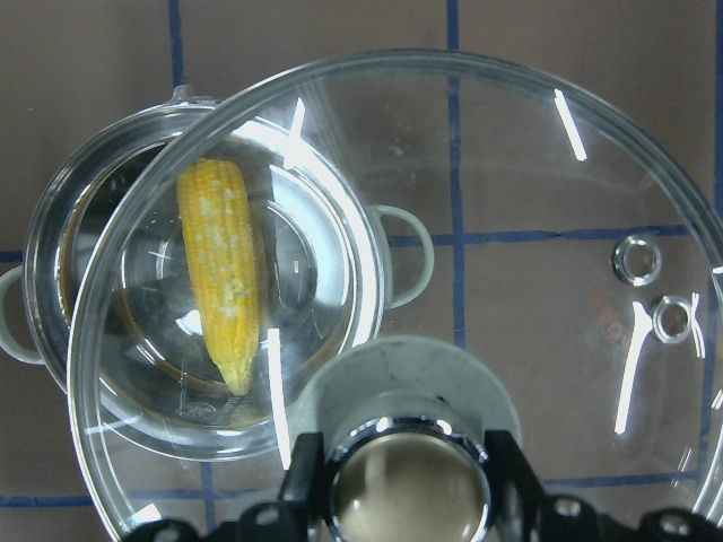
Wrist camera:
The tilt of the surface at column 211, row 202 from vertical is 71°.
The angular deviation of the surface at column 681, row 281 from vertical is 90°.
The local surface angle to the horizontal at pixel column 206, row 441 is 5°.
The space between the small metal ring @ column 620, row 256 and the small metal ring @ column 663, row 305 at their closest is 19 mm.
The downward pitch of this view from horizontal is 84°.
